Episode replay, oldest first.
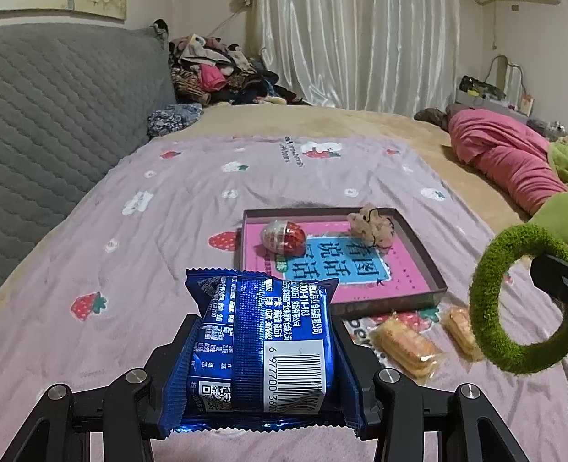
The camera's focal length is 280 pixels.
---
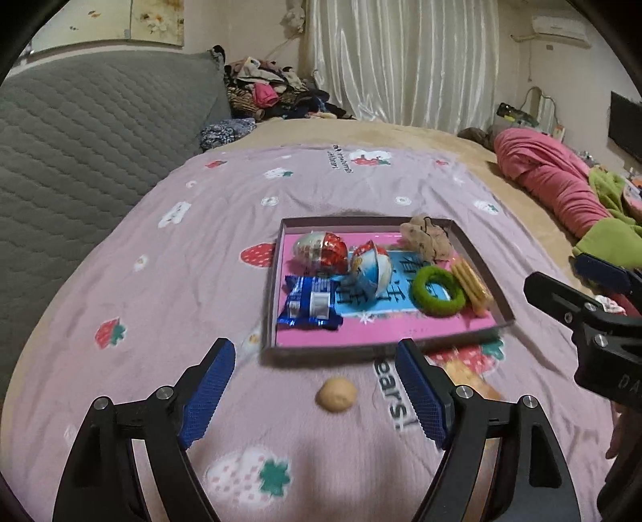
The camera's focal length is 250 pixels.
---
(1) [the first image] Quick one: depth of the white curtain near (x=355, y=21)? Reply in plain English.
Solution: Roughly 206.1 centimeters from the viewpoint.
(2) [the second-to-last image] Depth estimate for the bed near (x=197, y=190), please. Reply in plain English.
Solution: Around 62.2 centimeters.
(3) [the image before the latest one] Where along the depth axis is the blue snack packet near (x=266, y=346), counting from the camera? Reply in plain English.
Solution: Estimated at 9.6 centimeters.
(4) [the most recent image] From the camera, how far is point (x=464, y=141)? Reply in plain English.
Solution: The camera is 116.3 centimeters from point (x=464, y=141).
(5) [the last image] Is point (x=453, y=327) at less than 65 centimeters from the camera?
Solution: yes
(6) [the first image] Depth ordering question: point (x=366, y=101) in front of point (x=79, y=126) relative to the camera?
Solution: no
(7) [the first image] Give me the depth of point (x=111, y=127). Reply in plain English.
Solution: Estimated at 83.7 centimeters.
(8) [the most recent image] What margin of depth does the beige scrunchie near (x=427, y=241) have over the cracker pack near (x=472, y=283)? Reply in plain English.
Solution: 4.2 centimeters, approximately.
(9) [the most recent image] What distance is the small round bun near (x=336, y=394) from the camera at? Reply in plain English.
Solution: 20.8 centimeters from the camera.
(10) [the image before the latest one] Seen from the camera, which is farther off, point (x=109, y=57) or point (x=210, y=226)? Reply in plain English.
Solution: point (x=109, y=57)
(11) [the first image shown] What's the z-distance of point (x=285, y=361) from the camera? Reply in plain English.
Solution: Maybe 9.3 centimeters.
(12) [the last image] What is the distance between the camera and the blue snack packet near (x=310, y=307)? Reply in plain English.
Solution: 27.2 centimeters.
